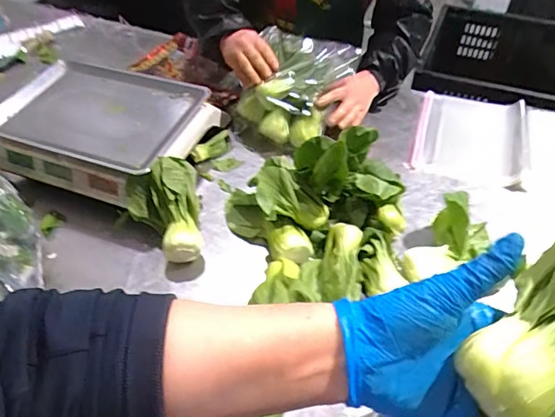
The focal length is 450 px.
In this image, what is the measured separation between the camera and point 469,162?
2.758 feet

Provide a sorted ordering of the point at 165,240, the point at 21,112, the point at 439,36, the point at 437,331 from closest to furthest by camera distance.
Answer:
1. the point at 437,331
2. the point at 165,240
3. the point at 21,112
4. the point at 439,36

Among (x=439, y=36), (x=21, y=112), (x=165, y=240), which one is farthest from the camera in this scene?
(x=439, y=36)

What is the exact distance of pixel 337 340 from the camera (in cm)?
28.7

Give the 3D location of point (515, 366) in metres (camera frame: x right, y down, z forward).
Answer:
(0.132, 0.087, 0.251)

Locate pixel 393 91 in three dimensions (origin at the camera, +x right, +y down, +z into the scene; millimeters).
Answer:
(246, -248, 965)

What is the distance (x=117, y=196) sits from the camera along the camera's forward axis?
0.750 m

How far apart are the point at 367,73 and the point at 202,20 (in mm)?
369

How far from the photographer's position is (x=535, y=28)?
4.230 ft

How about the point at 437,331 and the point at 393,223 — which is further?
the point at 393,223

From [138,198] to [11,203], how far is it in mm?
179

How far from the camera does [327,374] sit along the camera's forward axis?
285 millimetres

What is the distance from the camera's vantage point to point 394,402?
0.923 ft

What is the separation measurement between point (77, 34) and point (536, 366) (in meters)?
1.306

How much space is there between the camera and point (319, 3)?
2.991 feet

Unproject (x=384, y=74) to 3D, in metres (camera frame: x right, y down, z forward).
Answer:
(0.212, -0.265, 0.901)

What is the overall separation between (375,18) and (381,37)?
4.2 centimetres

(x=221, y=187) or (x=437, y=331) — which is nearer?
(x=437, y=331)

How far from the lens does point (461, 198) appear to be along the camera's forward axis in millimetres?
713

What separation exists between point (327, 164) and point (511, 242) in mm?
422

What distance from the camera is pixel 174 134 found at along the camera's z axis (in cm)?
77.9

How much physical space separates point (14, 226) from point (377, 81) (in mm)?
686

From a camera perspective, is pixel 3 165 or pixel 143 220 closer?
pixel 143 220
